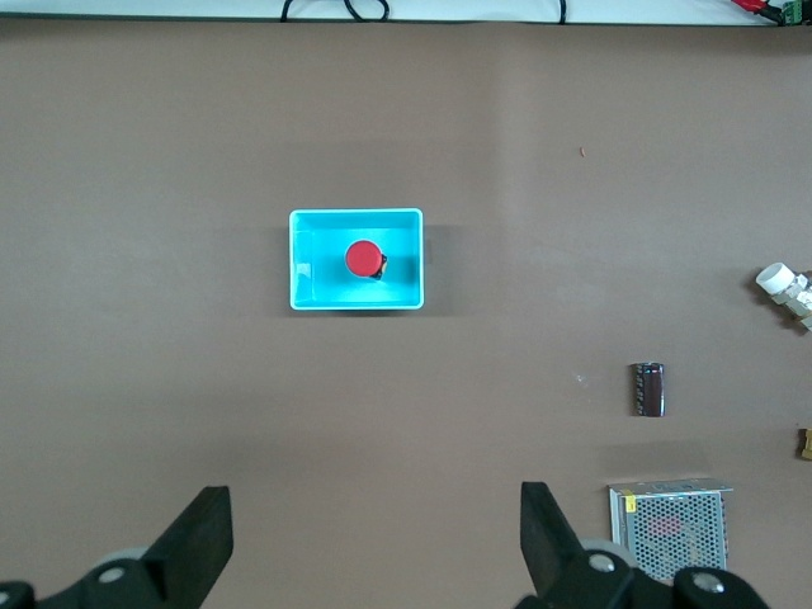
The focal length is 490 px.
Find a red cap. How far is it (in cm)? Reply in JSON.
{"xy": [364, 259], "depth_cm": 51.9}
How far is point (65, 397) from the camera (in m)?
0.606
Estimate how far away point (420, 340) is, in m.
0.600
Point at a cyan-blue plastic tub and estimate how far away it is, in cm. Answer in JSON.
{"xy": [322, 234], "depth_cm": 59.8}
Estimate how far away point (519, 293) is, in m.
0.598
